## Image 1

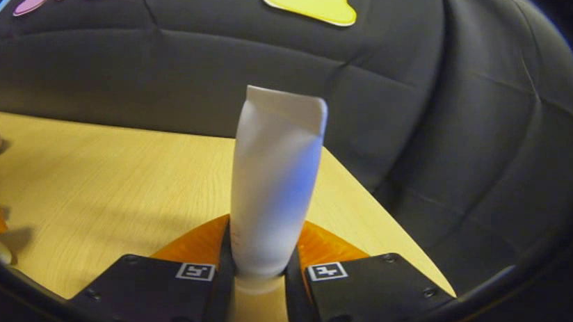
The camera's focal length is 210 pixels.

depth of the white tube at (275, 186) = 3 in
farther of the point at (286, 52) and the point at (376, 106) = the point at (376, 106)
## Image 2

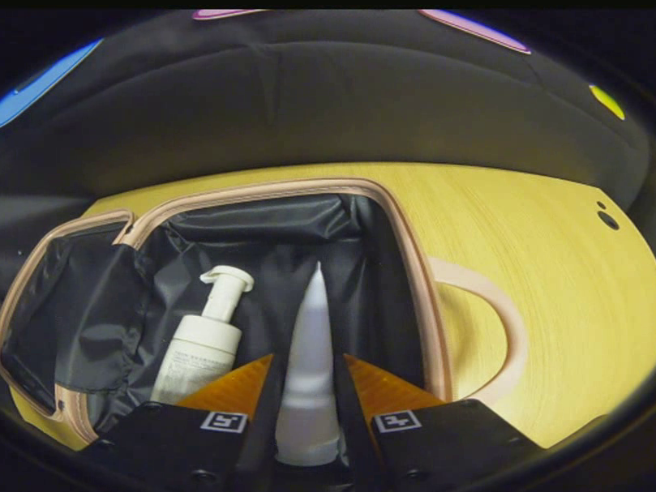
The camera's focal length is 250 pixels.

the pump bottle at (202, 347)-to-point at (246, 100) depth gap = 4 in
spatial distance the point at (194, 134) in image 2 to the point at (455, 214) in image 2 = 14 in
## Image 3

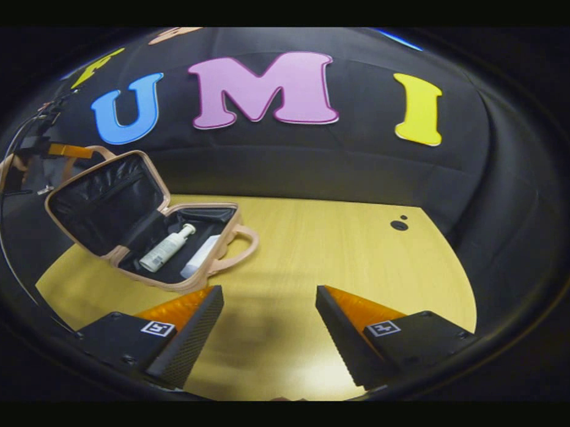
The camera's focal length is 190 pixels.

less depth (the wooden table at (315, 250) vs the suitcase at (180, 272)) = the suitcase
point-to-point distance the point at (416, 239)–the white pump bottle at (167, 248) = 26 in
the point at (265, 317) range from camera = 10 in
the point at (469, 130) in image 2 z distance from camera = 10 in
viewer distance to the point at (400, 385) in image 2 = 4 in
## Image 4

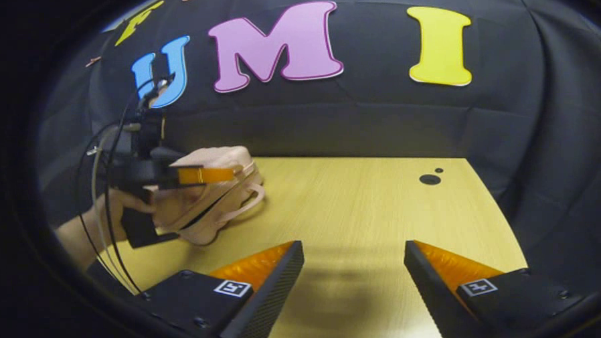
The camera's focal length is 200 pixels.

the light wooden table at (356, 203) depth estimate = 16 in
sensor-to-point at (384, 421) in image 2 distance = 2 in
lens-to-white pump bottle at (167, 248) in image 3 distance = 13 in
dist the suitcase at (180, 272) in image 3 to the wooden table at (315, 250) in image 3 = 12 in
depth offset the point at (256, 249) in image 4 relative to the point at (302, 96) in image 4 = -7 in
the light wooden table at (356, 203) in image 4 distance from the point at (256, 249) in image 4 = 9 in
